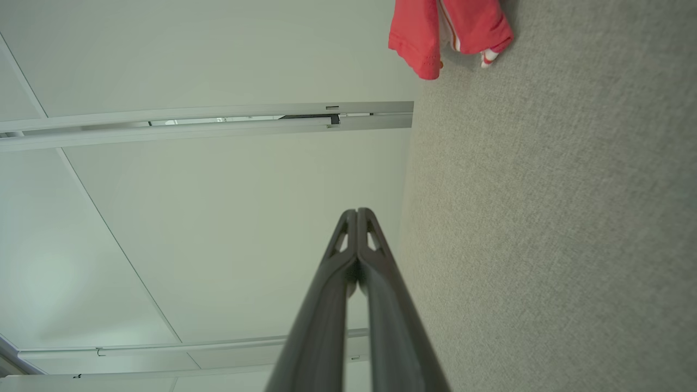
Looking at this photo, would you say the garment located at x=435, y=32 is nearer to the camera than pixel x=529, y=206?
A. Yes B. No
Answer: B
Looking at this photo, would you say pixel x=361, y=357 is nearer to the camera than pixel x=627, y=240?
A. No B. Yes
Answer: A
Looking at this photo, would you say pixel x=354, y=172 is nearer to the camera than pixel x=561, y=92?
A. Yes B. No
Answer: B
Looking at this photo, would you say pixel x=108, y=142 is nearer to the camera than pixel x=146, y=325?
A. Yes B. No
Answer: A
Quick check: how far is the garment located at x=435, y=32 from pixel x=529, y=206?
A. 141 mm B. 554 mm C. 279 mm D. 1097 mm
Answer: A
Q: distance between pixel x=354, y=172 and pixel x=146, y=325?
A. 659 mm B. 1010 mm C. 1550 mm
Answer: B
